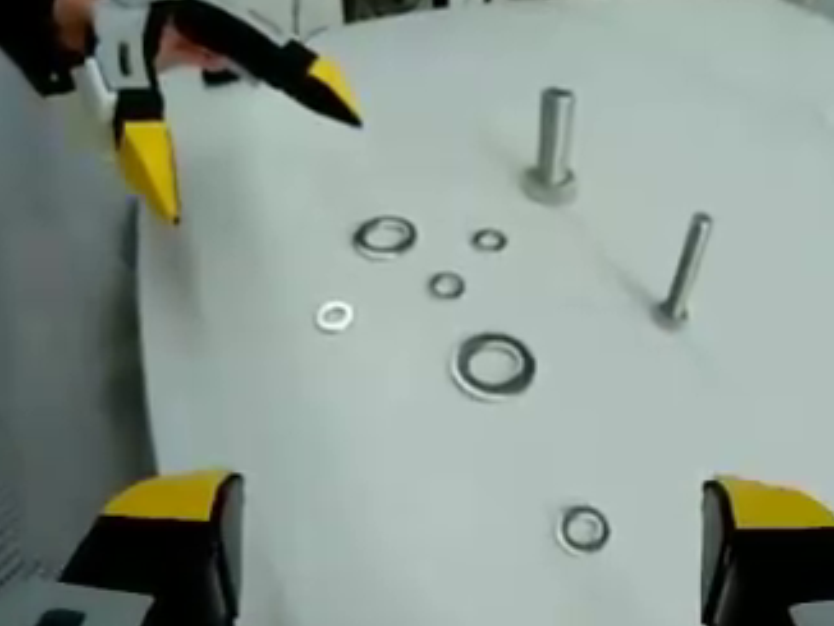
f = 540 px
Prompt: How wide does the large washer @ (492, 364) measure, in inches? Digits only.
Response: 1.4

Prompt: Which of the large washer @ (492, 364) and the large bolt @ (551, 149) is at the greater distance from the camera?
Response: large bolt

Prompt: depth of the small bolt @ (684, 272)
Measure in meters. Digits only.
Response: 0.223

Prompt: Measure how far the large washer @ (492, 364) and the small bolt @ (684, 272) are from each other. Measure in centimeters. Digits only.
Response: 9.3

